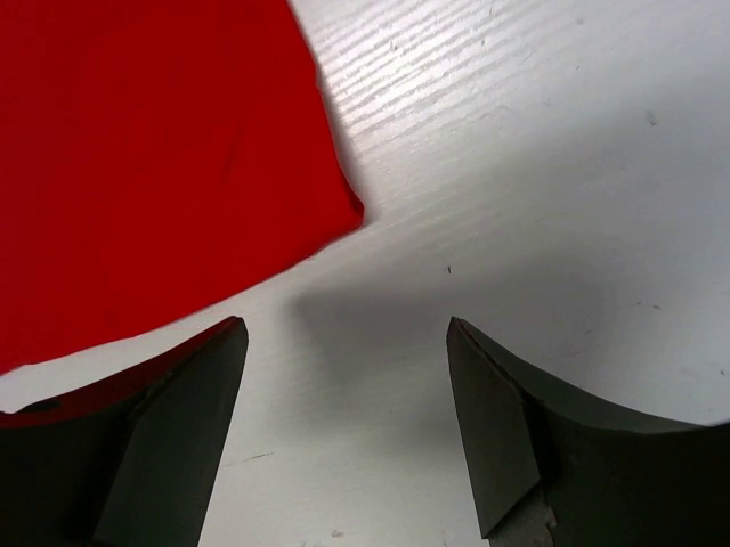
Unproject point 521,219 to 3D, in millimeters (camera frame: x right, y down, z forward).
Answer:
(52, -20, 147)

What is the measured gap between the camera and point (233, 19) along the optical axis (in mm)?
147

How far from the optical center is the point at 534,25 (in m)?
0.130

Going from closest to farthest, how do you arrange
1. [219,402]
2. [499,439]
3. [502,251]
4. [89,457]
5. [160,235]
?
[89,457] → [499,439] → [219,402] → [502,251] → [160,235]

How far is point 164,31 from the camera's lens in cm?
15.2

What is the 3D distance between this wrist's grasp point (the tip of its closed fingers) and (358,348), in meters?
0.028

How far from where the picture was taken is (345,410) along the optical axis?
0.185 m

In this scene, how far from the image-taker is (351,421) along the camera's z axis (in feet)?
0.610

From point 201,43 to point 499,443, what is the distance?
15.4 centimetres

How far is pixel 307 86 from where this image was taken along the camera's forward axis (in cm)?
14.8

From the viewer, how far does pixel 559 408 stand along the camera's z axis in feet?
0.254

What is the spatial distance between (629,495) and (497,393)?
0.043 metres

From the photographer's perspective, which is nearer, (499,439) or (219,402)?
(499,439)

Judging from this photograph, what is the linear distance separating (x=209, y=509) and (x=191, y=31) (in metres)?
0.212

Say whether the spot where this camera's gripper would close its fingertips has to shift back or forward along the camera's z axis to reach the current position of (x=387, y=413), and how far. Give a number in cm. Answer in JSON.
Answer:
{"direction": "forward", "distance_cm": 3.2}

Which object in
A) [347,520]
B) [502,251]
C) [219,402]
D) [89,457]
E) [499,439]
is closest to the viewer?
[89,457]

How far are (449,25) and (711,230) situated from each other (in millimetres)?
102

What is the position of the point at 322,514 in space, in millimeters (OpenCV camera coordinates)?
(-20, 108, 205)

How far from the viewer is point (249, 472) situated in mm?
207

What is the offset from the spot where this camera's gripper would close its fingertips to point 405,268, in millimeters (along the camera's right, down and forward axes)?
(21, -21, 11)

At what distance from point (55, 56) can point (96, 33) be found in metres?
0.020

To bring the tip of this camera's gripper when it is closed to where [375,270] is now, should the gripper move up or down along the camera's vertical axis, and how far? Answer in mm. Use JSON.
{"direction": "up", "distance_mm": 20}

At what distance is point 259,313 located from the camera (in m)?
0.180

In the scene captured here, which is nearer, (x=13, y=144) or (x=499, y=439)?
(x=499, y=439)

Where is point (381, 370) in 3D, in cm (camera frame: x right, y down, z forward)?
(0.6, 3.6, 17.6)

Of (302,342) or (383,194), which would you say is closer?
(383,194)

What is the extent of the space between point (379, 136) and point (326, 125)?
18mm
